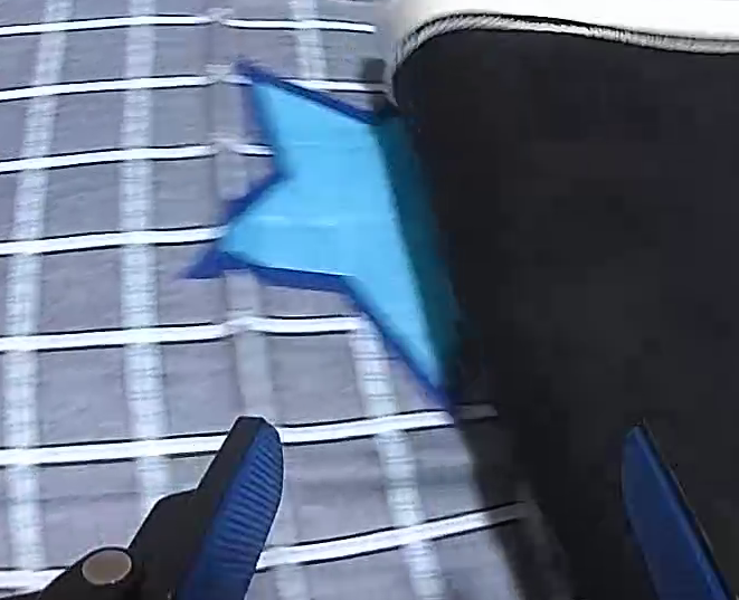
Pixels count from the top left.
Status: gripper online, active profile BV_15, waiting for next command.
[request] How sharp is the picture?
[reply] It is somewhat soft and blurry.
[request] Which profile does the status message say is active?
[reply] BV_15
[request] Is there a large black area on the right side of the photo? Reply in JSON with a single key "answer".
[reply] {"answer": "yes"}
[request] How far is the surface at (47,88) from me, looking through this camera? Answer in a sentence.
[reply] The camera's distance to the surface at (47,88) comes out to 10.5 inches.
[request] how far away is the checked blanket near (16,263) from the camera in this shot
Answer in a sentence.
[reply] The checked blanket near (16,263) appears at a camera distance of 9.0 inches.
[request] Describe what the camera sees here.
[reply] A light blue, pointed, star-like shape with dark blue edges lies on grey fabric with a grid of white lines. A large black item with a pale edge at its top covers the right side and hides part of the blue shape. Two gripper fingers with blue inner faces reach in from the bottom.
